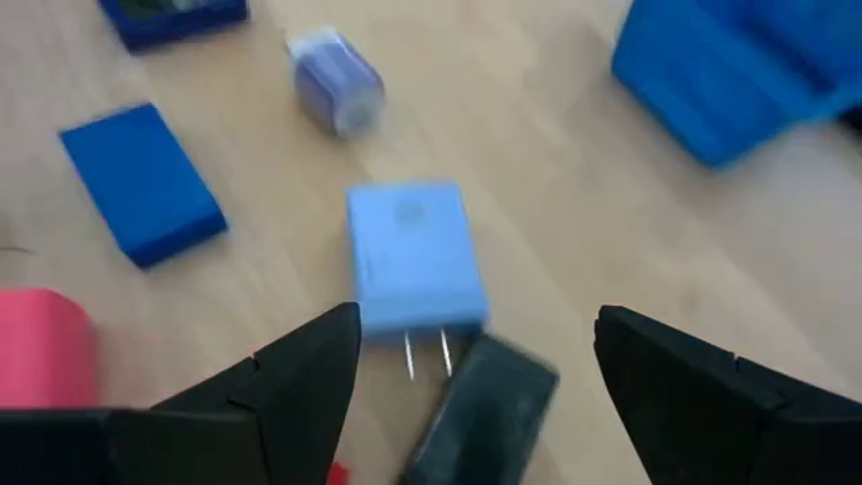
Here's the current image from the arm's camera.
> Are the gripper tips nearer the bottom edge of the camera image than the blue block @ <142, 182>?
Yes.
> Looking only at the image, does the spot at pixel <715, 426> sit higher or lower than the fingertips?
Lower.
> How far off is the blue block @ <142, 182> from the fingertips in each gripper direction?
Left 0.115 m, up 0.022 m, forward 0.056 m.
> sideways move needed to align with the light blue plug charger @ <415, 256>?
Left 0.017 m.
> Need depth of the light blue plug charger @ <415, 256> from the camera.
0.150 m.
